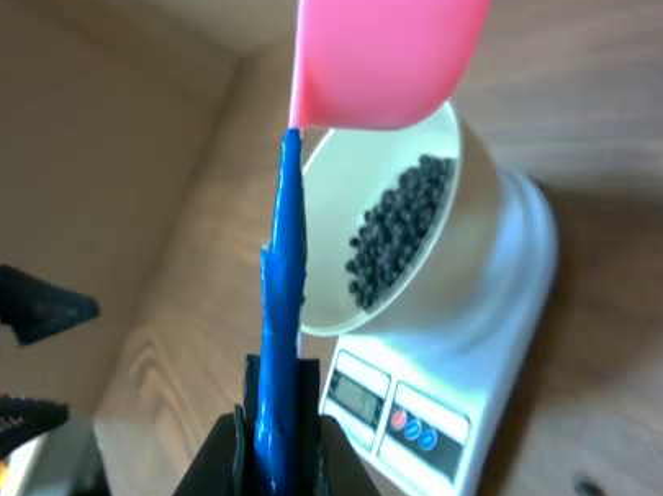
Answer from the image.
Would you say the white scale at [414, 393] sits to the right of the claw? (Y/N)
Y
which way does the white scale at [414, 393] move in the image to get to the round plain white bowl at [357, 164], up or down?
Up
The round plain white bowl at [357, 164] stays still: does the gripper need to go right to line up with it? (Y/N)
Y
